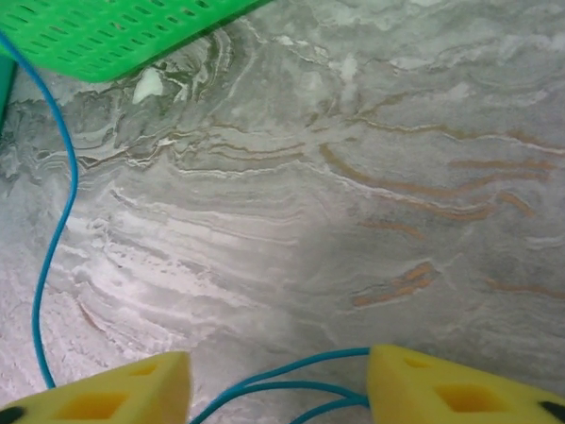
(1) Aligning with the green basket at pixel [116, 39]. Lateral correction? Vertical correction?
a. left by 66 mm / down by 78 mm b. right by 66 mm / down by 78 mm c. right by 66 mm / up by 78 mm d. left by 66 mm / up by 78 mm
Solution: d
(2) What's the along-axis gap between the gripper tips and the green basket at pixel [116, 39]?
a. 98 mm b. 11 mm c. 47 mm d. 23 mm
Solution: a
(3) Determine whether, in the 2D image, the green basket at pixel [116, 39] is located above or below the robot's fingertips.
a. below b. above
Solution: b
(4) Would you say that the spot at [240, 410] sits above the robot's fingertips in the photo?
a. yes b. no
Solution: b
